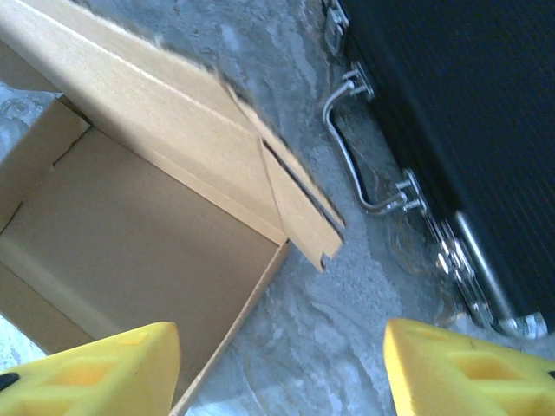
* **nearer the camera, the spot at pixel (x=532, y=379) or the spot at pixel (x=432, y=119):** The spot at pixel (x=532, y=379).
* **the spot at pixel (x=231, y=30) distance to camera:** 12 inches.
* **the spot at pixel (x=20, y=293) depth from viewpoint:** 10 inches.
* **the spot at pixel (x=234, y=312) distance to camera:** 10 inches.
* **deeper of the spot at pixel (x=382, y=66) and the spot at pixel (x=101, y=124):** The spot at pixel (x=101, y=124).
